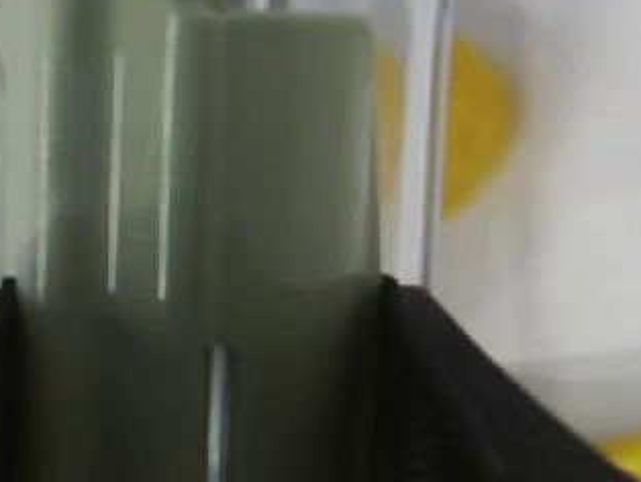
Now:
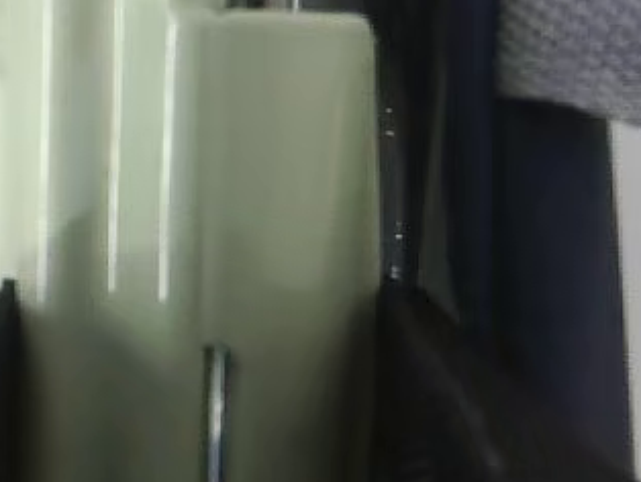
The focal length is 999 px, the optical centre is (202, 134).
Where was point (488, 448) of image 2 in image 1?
on the gripper
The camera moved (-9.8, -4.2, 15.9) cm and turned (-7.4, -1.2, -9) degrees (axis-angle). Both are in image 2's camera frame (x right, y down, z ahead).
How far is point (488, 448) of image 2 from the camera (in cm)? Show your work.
Same point in image 1: it moves with the camera, so can't triangulate
Depth by eye ≈ 8.1 cm
